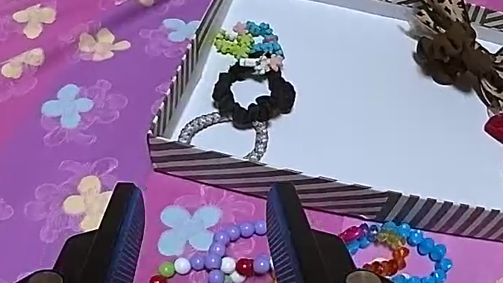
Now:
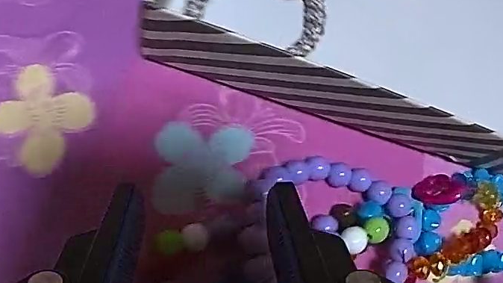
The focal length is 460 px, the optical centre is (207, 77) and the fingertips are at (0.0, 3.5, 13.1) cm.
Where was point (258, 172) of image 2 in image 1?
[222, 231]
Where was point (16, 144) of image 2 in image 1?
[78, 219]
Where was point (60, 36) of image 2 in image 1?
[104, 160]
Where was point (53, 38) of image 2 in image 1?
[100, 161]
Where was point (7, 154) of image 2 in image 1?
[72, 224]
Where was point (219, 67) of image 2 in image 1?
[198, 171]
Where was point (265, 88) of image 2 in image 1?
[228, 182]
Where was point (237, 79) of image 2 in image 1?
[211, 178]
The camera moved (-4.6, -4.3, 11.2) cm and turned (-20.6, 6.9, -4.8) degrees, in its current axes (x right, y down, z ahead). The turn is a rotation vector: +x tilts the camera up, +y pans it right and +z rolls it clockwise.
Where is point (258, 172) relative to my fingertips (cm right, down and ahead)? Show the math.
Same point in image 1: (222, 231)
Lens distortion: small
Without the rotation = (222, 231) rotated by (20.6, -6.9, 4.8) degrees = (161, 59)
Shift in y = 59 - 172 = -113 px
Pixels from centre = 59 - 77 = -18 px
Depth = (focal length * move down - pixels from centre * move ahead) / shift = (460 * (-4.3) - (-18) * 11.2) / (-113) = (-1978 - (-201.6)) / (-113) = -1776.4 / (-113) = 15.7 cm
Right of the camera = (x - centre x) * depth / focal length = (258 - 207) * 15.7 / 460 = 1.7 cm
Down from the camera = (y - centre y) * depth / focal length = (172 - 77) * 15.7 / 460 = 3.2 cm
Offset = (right, down, depth) - fingertips = (1.7, 3.2, 15.7) - (0.0, 3.5, 13.1) = (1.7, -0.3, 2.6) cm
If I closed now, would that point be between the fingertips? no
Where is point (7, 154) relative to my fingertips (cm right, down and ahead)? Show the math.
Same point in image 1: (72, 224)
Lens distortion: too large to triangulate
Estimated depth: about 15.5 cm
Right of the camera: about -7.3 cm
Down from the camera: about 2.8 cm
Offset = (right, down, depth) - fingertips = (-7.3, 2.8, 15.5) - (0.0, 3.5, 13.1) = (-7.3, -0.7, 2.4) cm
If I closed now, would that point be between the fingertips? no
